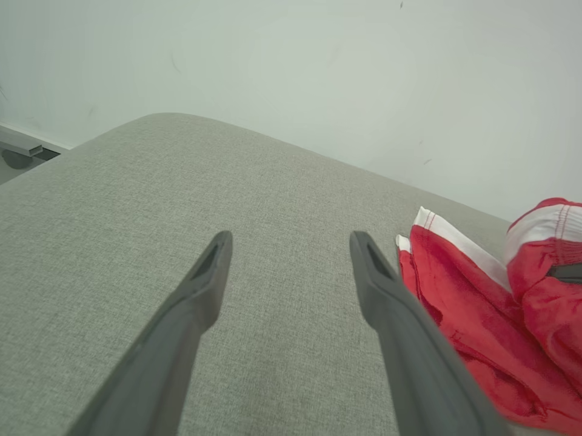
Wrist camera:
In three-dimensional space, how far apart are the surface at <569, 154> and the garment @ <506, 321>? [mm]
540 mm.
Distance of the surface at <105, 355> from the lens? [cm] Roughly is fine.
16 cm.
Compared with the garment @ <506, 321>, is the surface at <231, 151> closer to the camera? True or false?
False.
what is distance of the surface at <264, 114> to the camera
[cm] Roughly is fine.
61 cm.
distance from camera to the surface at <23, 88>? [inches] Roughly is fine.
25 in.
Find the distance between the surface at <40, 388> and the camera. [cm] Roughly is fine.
14 cm.
